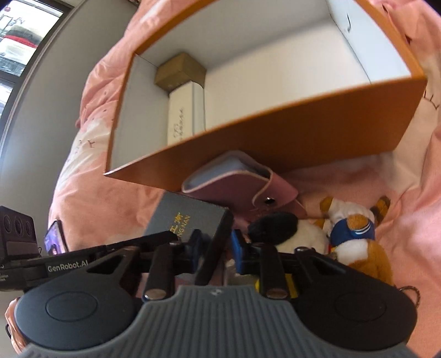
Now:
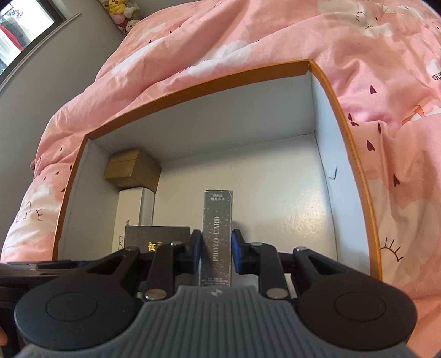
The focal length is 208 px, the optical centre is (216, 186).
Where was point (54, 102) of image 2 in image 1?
[85, 78]
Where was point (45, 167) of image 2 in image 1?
[92, 112]
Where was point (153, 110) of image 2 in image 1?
[192, 13]
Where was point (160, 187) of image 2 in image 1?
[207, 83]
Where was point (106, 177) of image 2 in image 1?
[156, 82]
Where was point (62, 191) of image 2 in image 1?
[112, 120]
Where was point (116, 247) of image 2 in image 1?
[171, 137]
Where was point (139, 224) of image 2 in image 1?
[192, 108]
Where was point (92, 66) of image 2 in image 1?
[114, 39]
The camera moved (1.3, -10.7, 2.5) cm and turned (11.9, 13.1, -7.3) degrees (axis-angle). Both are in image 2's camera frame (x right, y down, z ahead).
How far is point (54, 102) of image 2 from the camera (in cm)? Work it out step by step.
Match in image 1: (85, 78)
Lens distortion: too large to triangulate
Depth by eye: about 100.2 cm
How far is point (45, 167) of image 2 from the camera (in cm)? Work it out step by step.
Match in image 1: (92, 112)
Lens distortion: too large to triangulate
Depth by eye: about 38.8 cm
